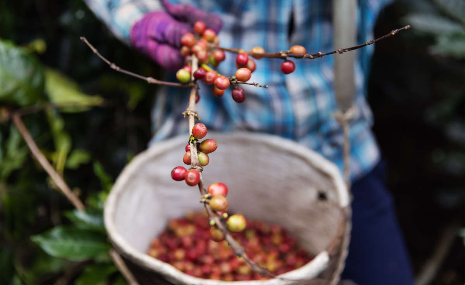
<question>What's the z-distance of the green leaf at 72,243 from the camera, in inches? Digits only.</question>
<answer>26.5</answer>
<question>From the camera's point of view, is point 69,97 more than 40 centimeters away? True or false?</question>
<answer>true</answer>
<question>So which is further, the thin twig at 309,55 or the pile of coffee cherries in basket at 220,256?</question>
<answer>pile of coffee cherries in basket</answer>
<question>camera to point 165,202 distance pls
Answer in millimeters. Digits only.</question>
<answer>799</answer>
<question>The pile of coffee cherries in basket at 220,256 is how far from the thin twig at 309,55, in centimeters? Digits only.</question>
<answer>39.0</answer>
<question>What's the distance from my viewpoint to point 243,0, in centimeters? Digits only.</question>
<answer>68.6</answer>
